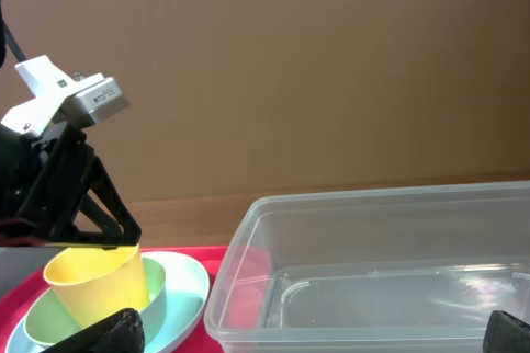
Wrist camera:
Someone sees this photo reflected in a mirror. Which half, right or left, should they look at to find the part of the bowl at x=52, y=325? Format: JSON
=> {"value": "right"}
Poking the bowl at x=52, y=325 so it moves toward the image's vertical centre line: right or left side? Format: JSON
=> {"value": "left"}
